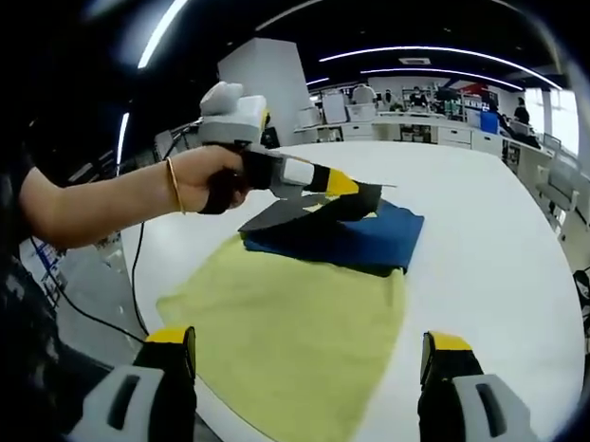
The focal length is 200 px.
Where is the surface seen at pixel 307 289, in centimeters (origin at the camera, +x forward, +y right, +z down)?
(25.1, 1.6, 9.0)

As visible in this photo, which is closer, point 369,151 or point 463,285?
point 463,285

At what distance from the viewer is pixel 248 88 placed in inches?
103.31

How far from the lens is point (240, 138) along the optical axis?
0.17 meters

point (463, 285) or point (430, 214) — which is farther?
point (430, 214)

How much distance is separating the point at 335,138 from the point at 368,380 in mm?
3308

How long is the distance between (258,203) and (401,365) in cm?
51.0

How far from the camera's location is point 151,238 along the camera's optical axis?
1.990 feet

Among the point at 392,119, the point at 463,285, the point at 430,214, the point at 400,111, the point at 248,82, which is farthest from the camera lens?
the point at 400,111

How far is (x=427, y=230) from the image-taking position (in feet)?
0.94

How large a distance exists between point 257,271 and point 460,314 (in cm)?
29.5

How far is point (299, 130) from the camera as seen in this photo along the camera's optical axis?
2705mm

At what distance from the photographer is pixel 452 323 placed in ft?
0.48

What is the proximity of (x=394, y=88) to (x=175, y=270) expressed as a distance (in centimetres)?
678.1

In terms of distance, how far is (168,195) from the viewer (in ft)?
0.51

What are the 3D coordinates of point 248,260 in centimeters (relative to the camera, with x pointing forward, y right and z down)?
(33.9, -8.1, 6.8)

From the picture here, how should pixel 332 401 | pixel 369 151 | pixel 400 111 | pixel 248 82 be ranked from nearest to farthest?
pixel 332 401
pixel 369 151
pixel 248 82
pixel 400 111

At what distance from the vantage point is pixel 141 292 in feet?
1.12

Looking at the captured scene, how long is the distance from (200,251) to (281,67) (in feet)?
11.51

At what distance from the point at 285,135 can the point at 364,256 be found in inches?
118.14

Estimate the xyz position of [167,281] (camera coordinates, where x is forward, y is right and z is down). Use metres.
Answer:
(0.353, -0.276, 0.122)

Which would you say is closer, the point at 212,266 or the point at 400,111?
the point at 212,266

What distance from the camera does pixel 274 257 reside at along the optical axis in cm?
32.8
